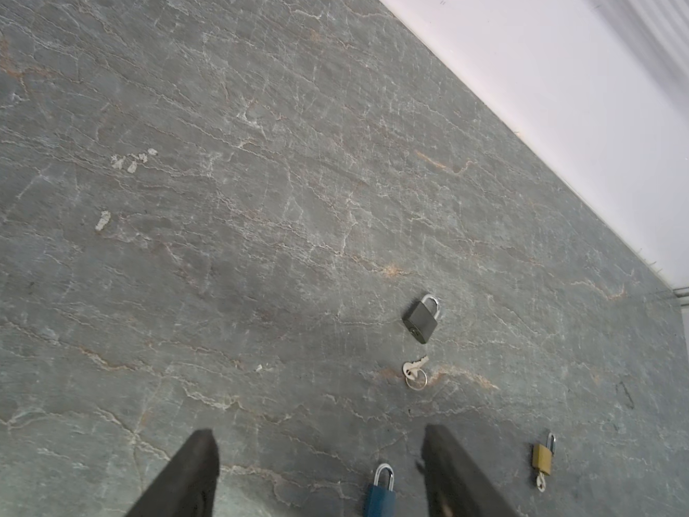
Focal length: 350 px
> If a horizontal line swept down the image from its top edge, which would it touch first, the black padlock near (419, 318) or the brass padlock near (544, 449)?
the black padlock
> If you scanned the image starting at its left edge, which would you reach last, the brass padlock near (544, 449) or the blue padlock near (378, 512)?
the brass padlock
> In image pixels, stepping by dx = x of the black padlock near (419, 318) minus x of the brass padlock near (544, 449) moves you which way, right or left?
left
